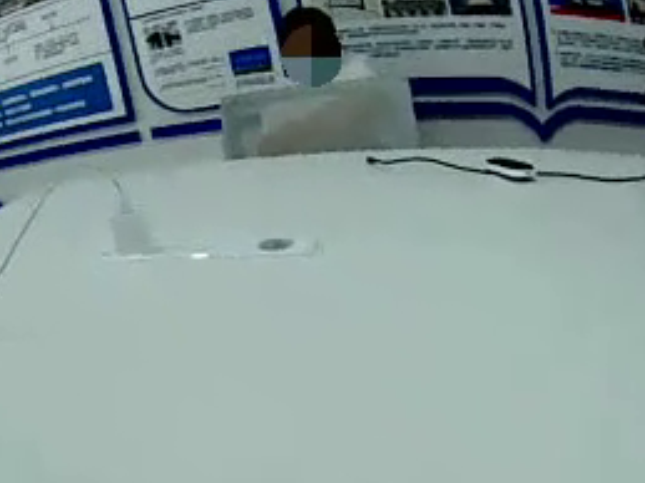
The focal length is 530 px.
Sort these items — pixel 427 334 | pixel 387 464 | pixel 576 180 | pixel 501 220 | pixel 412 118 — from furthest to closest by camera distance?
pixel 412 118 → pixel 576 180 → pixel 501 220 → pixel 427 334 → pixel 387 464

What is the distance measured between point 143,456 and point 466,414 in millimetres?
190

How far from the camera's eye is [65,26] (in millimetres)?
2118

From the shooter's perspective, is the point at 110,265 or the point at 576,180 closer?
the point at 110,265

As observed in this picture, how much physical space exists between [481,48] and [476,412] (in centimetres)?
206.9

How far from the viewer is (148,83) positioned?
2217 mm

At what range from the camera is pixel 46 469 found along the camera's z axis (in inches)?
9.76

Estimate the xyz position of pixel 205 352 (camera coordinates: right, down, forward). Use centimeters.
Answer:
(-8.5, 8.2, 37.5)

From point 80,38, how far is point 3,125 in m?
0.657

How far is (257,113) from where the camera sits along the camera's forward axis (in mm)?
1160

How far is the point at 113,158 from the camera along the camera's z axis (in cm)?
236.2

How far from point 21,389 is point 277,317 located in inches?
8.30

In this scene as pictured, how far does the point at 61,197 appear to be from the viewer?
1022 mm

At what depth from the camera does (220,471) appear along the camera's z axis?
254 mm

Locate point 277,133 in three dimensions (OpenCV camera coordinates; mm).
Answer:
(-91, -241, 1164)

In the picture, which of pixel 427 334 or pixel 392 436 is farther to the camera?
pixel 427 334

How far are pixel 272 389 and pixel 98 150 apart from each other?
2.336 m

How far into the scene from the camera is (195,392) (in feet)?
1.074

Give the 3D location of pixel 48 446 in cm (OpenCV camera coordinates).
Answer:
(-16.0, 12.4, 26.8)

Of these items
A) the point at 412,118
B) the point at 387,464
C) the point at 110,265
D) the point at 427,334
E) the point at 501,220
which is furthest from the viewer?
the point at 412,118

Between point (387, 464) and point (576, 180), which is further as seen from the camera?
point (576, 180)

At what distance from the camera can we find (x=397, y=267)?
1.673 ft

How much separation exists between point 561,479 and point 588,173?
762 mm
